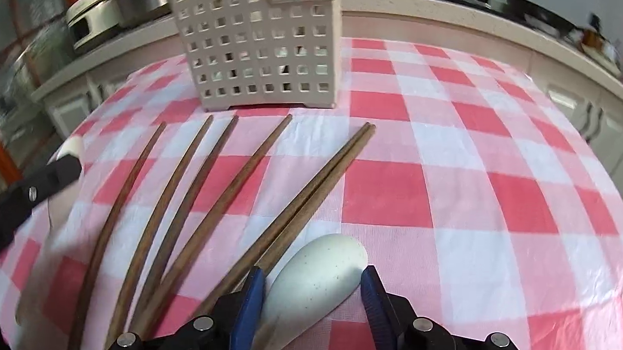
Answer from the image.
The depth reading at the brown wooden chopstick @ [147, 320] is 0.117 m.
